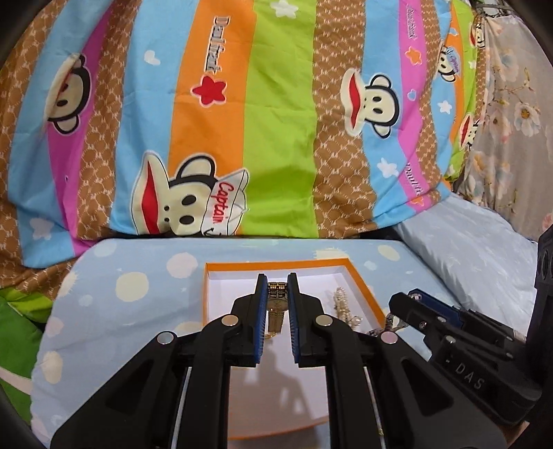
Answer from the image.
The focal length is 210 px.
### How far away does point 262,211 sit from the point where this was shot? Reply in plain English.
Depth: 15.1 inches.

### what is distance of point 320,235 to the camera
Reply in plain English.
Somewhere near 16.1 inches.

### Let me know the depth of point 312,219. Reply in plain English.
Estimated at 15.9 inches.

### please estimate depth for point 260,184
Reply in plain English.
The camera is 15.0 inches from point 260,184.

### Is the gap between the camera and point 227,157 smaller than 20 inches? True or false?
True.

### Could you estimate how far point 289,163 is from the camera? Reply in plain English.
Approximately 15.1 inches.

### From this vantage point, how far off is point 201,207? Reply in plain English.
14.1 inches from the camera.

